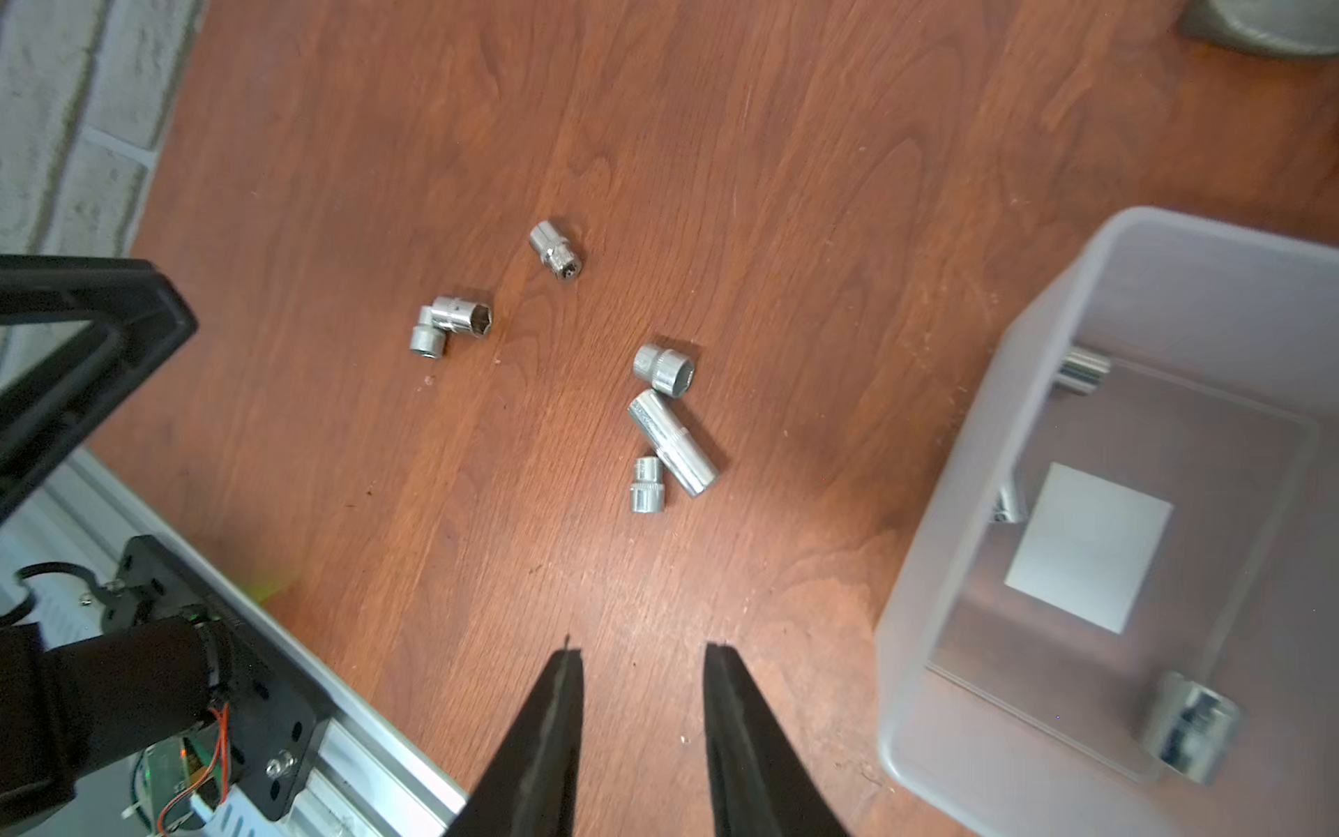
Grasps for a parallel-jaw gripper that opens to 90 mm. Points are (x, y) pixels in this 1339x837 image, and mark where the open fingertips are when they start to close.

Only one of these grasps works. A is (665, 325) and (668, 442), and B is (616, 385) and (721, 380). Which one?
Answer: B

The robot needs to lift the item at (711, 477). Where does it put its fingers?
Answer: [[614, 453], [712, 402]]

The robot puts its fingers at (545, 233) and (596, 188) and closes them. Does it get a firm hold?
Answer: No

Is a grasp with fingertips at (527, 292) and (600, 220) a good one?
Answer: Yes

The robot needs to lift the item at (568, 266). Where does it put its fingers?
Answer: [[538, 283], [586, 226]]

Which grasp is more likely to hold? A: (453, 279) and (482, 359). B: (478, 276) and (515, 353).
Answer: A

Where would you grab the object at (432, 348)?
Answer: [[439, 382], [472, 282]]

